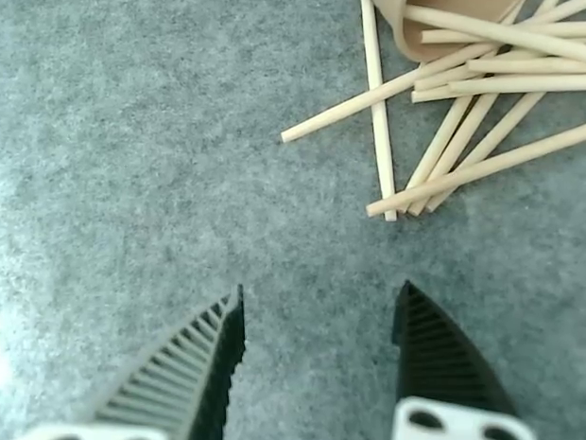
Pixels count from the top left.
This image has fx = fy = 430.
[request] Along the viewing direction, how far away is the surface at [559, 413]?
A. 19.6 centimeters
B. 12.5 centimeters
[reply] B
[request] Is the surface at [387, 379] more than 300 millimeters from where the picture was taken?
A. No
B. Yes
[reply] A
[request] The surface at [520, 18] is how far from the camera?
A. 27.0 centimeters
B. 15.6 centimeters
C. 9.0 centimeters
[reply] B
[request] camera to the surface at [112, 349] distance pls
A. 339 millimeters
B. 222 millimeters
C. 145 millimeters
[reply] C
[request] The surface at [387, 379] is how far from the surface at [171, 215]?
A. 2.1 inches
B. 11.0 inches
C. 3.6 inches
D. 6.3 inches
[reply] C
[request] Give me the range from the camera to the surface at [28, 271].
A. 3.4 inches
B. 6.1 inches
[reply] B
